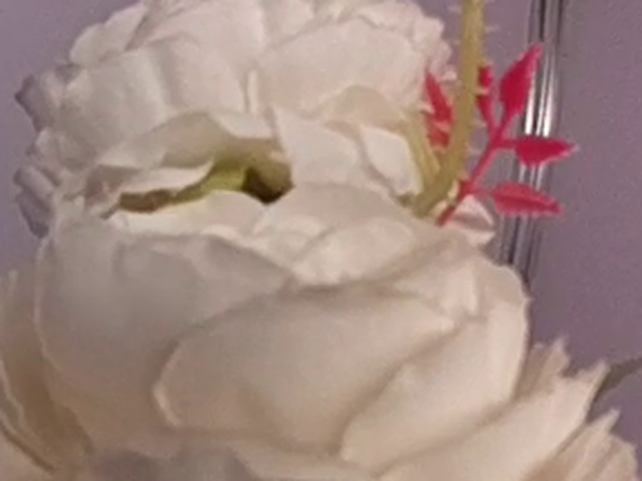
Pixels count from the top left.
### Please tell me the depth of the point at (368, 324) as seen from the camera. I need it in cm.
Roughly 6.2 cm from the viewpoint.

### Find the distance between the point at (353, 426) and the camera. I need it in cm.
Somewhere near 6.2 cm.

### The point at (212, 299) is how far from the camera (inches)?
Roughly 2.4 in.

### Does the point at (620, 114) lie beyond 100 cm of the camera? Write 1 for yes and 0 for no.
0

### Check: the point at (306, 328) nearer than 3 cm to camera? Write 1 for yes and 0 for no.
0

